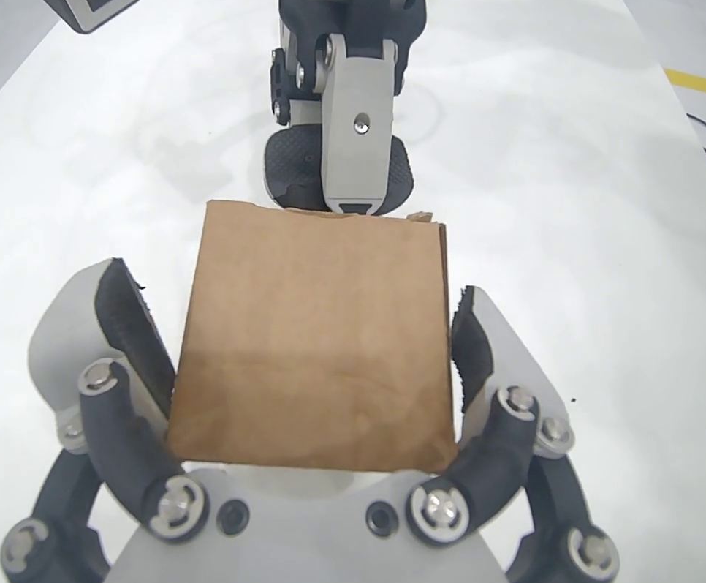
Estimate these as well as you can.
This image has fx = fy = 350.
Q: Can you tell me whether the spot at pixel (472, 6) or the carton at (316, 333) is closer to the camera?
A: The carton at (316, 333), by the look of it.
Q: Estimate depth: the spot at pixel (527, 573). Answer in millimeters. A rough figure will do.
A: Maybe 68 mm.
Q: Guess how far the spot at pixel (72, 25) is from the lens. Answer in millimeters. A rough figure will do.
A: About 110 mm.
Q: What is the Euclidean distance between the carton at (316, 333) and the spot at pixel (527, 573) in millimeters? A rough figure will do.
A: approx 69 mm
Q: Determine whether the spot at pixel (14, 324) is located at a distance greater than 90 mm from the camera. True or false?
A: true
